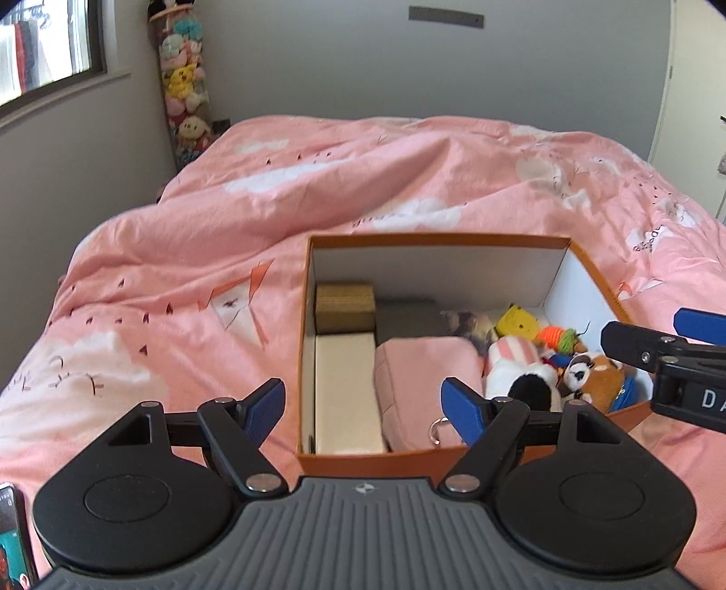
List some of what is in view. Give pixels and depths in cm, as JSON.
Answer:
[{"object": "gold carton", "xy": [344, 306], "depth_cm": 33.5}, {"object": "white block", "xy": [344, 400], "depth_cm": 29.5}, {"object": "bed", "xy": [181, 253], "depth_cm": 42.9}, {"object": "pink pouch", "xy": [421, 386], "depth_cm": 26.4}, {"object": "dark grey case", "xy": [408, 315], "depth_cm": 36.1}]

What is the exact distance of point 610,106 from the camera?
1.539m

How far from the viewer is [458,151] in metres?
0.524

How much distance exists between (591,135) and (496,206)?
105.2 cm

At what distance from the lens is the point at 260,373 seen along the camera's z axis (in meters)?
0.321

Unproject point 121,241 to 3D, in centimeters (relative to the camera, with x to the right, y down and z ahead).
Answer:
(-35.9, -9.1, 40.2)

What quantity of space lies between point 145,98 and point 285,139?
130.6cm

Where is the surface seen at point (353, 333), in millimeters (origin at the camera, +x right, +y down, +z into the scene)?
(-11, 31, 347)

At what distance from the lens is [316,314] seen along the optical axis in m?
0.330

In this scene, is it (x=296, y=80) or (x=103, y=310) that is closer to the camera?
(x=103, y=310)

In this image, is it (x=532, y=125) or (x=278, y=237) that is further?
(x=532, y=125)

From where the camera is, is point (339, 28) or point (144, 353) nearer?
point (144, 353)

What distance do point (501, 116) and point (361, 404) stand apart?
2.062 meters

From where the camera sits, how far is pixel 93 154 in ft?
3.425

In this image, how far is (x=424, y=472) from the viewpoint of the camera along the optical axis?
0.191m

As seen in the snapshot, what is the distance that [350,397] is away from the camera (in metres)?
0.296

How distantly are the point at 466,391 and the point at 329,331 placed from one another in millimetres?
239

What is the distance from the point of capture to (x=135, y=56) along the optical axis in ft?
3.659
